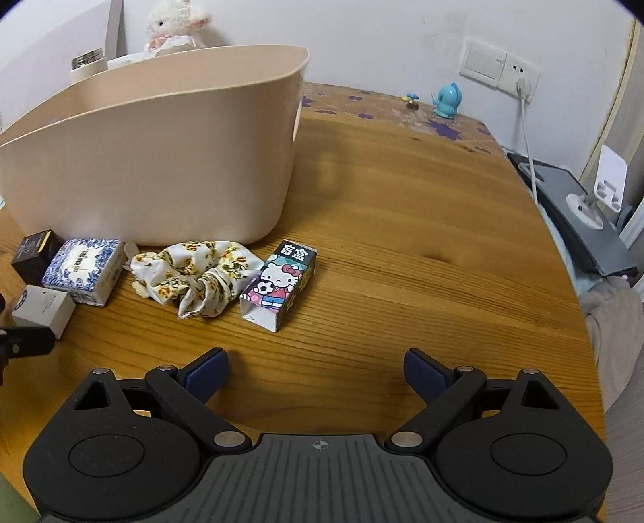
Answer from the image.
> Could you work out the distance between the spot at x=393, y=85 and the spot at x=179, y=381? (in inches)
24.9
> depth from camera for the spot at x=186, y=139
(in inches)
5.0
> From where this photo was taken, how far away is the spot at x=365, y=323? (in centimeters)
18.1
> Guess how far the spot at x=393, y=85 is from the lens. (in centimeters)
50.6
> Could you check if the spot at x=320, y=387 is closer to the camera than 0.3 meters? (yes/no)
Yes.
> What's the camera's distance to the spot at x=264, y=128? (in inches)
5.5
